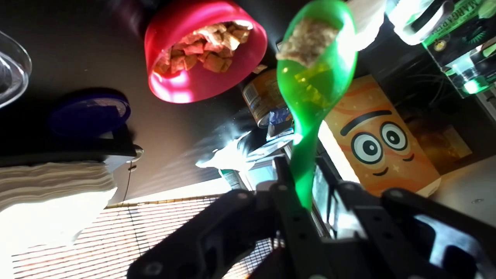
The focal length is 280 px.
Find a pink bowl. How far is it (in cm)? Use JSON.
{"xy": [195, 84], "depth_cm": 32.3}
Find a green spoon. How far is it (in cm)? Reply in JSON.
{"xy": [314, 86], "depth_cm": 13.2}
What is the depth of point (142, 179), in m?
0.658
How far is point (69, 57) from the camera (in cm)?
24.5
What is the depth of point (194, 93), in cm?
32.3
